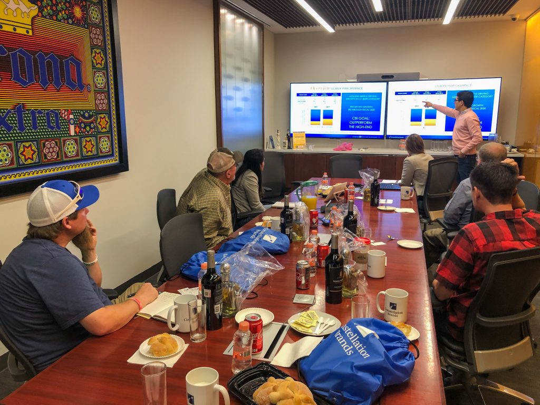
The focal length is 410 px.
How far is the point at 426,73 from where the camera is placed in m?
6.88

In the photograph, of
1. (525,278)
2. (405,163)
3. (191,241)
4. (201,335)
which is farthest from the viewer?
(405,163)

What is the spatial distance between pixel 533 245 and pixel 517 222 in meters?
0.13

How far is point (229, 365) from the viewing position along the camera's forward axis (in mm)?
1330

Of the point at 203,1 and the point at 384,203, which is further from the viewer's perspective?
the point at 203,1

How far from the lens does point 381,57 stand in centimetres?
705

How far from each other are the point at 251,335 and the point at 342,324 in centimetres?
43

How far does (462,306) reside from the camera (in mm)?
1958

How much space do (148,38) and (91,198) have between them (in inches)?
105

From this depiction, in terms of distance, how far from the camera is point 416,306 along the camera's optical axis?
1.72m

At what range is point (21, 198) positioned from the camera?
107 inches

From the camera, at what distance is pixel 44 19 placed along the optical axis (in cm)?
278

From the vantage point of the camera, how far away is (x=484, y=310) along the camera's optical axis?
1.87 meters

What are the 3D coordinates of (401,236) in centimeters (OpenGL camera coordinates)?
(88, -23, -275)

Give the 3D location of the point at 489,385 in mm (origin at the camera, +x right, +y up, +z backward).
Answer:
(1126, -939, -2117)

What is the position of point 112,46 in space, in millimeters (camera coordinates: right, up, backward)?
(-1301, 1292, -3404)

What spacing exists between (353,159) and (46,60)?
13.6ft

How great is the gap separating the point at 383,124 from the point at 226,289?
6.07m

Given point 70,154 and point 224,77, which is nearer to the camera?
point 70,154

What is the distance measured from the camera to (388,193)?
4.34 metres

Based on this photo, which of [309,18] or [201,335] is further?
[309,18]

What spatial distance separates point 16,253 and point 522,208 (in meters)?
2.69

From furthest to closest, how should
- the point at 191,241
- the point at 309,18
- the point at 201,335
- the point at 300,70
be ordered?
the point at 300,70
the point at 309,18
the point at 191,241
the point at 201,335
